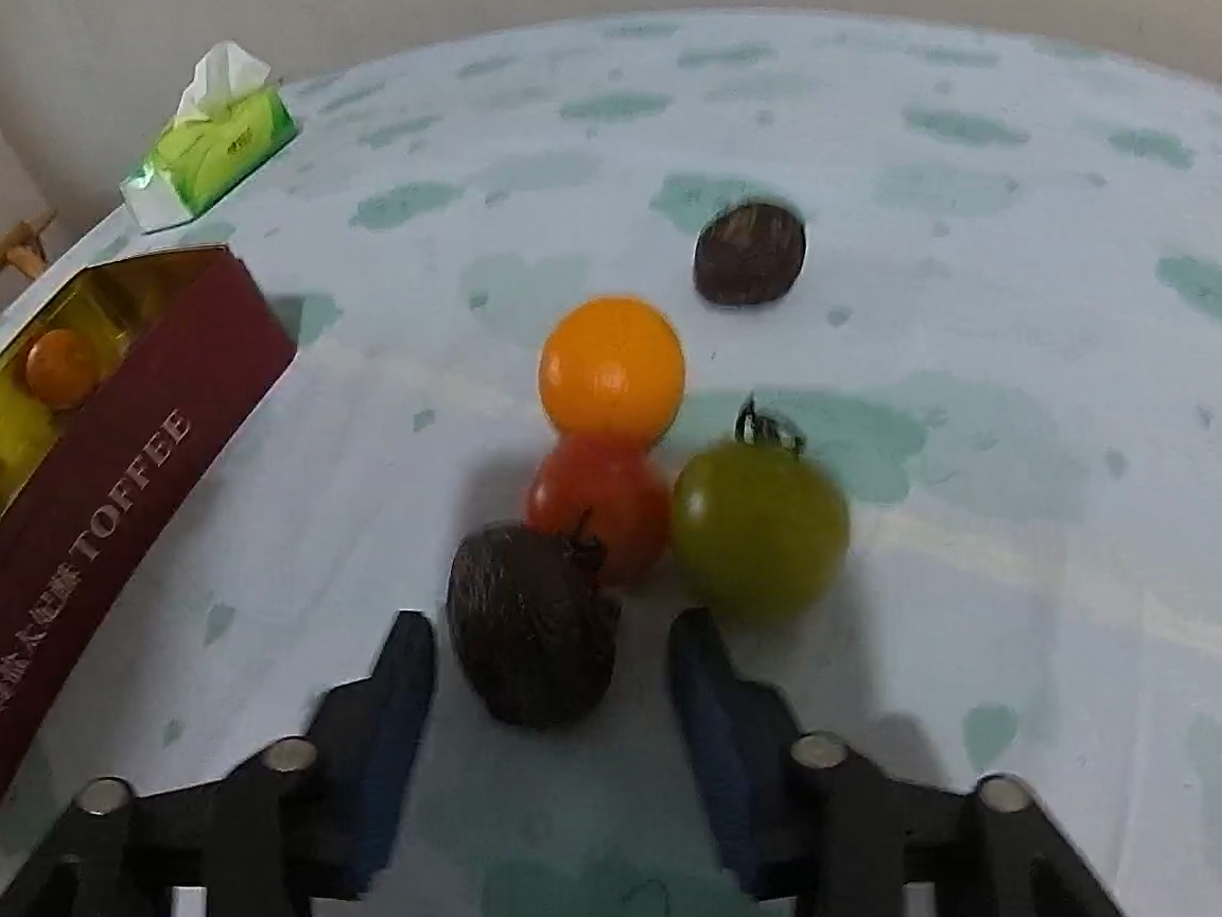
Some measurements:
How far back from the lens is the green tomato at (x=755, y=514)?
0.109 m

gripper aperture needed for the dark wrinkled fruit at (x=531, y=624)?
0.030 m

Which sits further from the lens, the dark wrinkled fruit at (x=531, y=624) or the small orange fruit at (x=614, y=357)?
the small orange fruit

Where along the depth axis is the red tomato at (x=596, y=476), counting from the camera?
0.128 m

